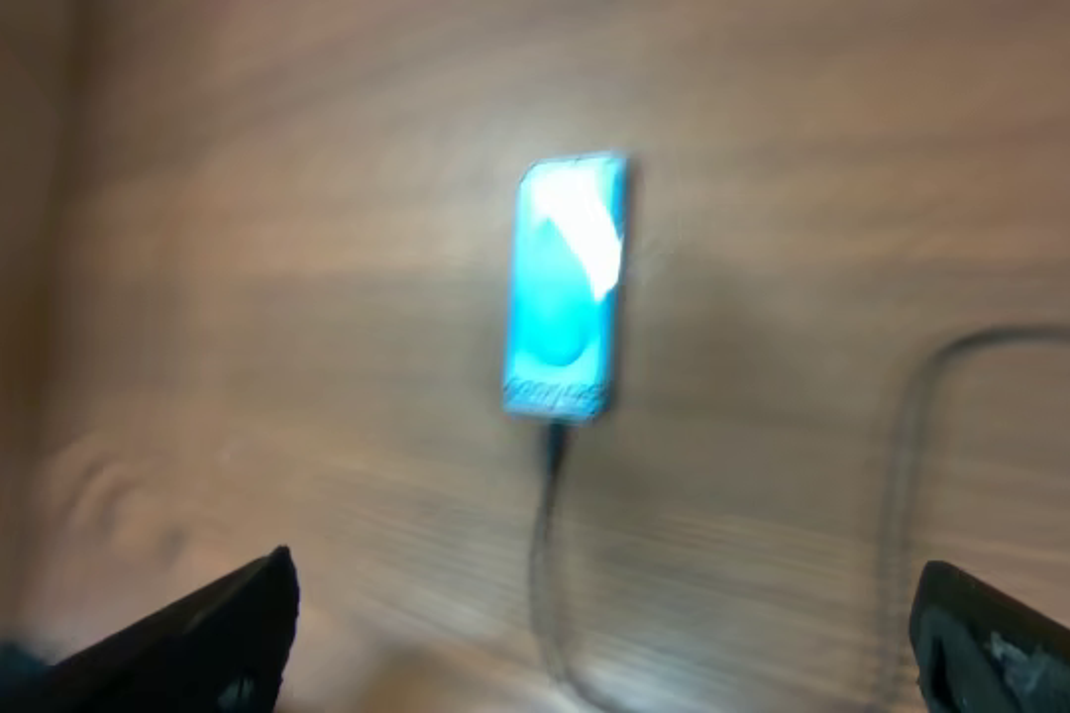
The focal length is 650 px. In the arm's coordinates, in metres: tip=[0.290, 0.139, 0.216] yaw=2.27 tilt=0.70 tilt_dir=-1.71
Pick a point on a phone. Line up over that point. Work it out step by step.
Phone: at (573, 191)
Spot straight below the gripper: (849, 463)
Offset right in the image ~ -0.148 m
Offset up in the image ~ 0.148 m
Image right, in the arm's axes = (cos(yaw), sin(yaw)) = (cos(2.27), sin(2.27)) = (-0.644, 0.765)
Image up, in the arm's axes = (-sin(yaw), cos(yaw)) = (-0.765, -0.644)
Move = offset right * image right + offset up * image up = -0.148 * (-0.644, 0.765) + 0.148 * (-0.765, -0.644) = (-0.018, -0.209) m
Goal = tip + move = (0.290, 0.139) + (-0.018, -0.209) = (0.272, -0.070) m
Length of the move = sqrt((-0.018)**2 + (-0.209)**2) = 0.210 m
Lined up already (within 0.02 m)? 0.210 >= 0.02, so no
